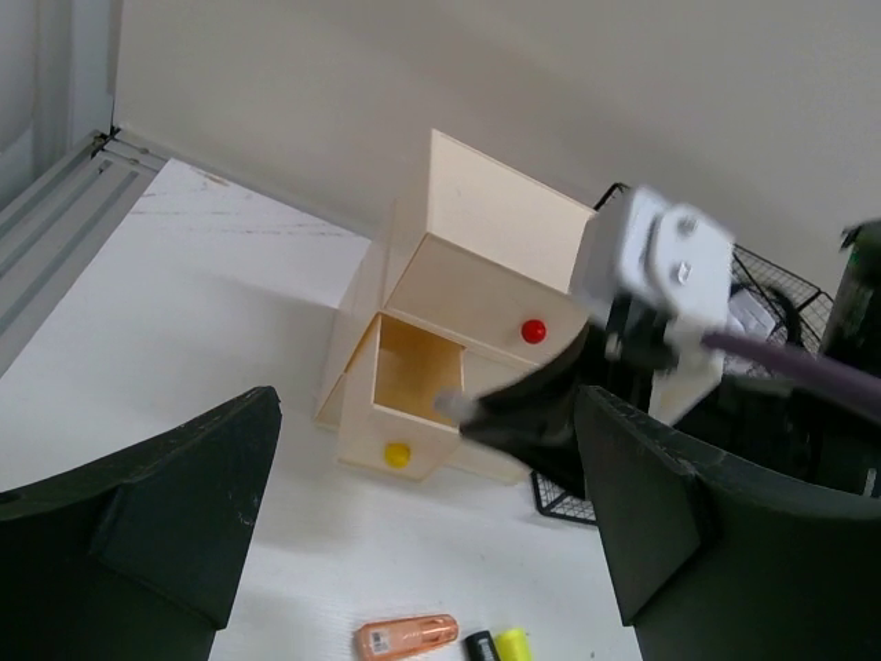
**Question:** When the box at (482,236) is moved to the block at (453,405), is the motion up or down in the image?
**Answer:** Down

**Question:** Is the box at (482,236) placed to the left of the hand? True or false?
**Answer:** False

**Question:** From the camera's view, does the gripper sit left or right of the block at (453,405)?
**Answer:** Left

